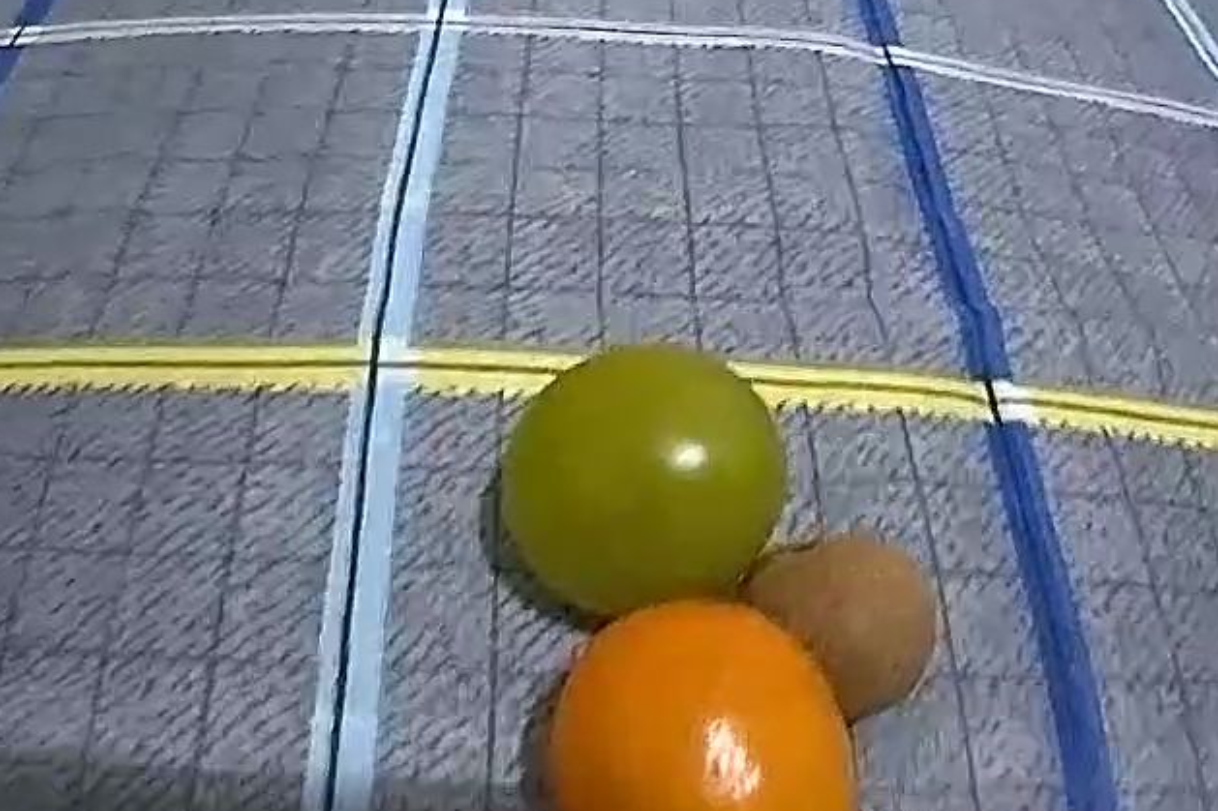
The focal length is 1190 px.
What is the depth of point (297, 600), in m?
0.164
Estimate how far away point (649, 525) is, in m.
0.145
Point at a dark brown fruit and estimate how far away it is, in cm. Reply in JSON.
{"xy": [852, 597], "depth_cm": 14.6}
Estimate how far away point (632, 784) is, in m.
0.127
